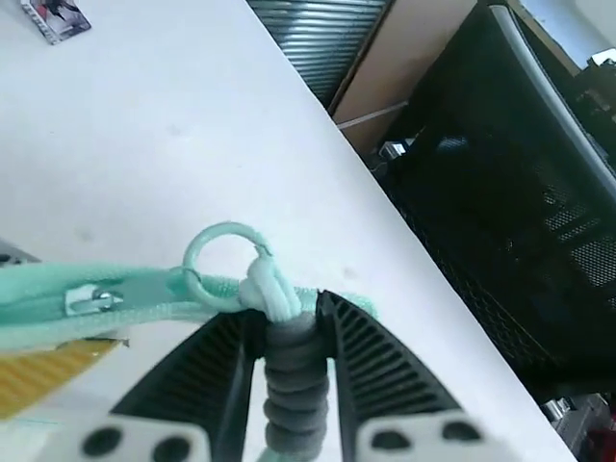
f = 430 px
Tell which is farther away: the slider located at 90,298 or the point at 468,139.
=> I think the point at 468,139.
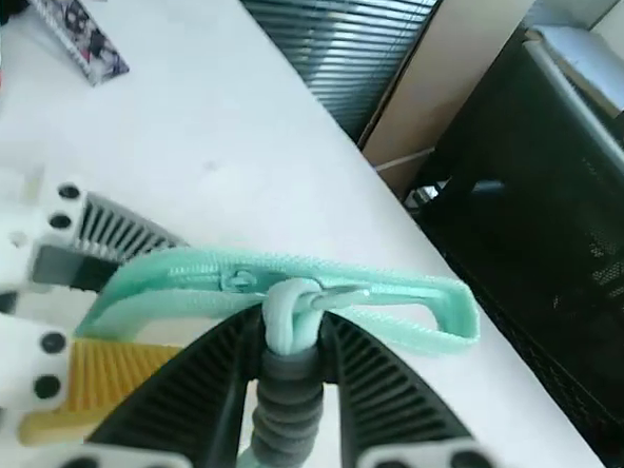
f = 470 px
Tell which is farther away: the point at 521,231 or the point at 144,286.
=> I think the point at 521,231.
